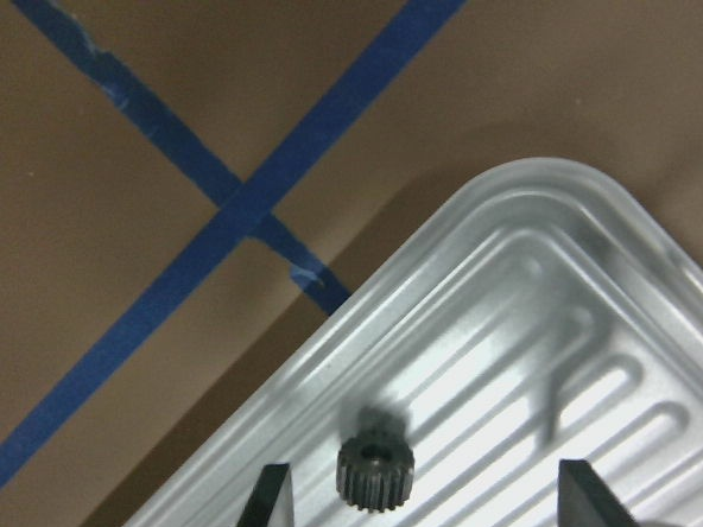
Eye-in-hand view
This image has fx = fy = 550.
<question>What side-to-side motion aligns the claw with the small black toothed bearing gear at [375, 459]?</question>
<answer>14 millimeters left</answer>
